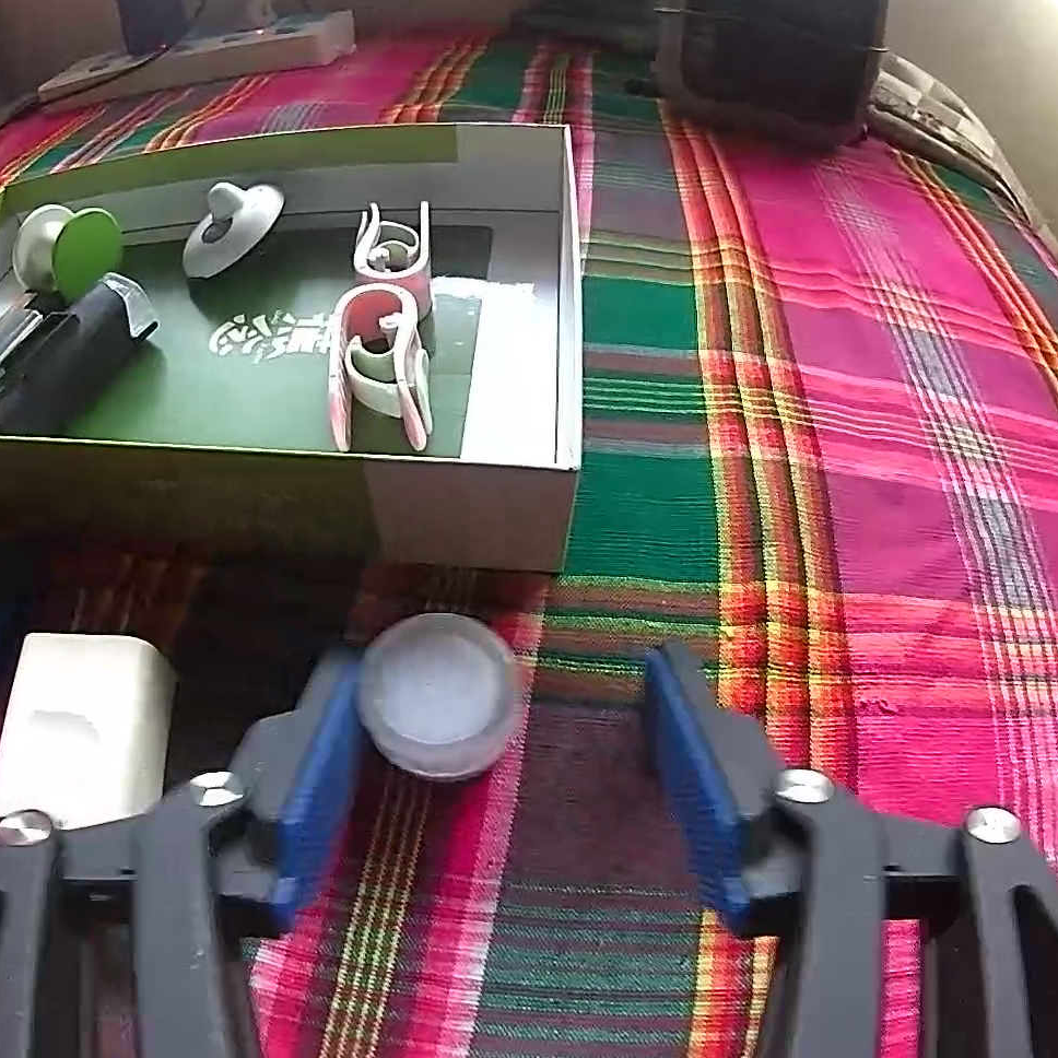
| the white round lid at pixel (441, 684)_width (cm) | 2.7 |
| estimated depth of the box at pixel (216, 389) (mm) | 174 |
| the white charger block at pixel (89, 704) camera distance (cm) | 10.1 |
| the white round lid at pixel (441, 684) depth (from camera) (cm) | 10.6 |
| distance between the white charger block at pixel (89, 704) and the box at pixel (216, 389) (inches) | 3.9 |
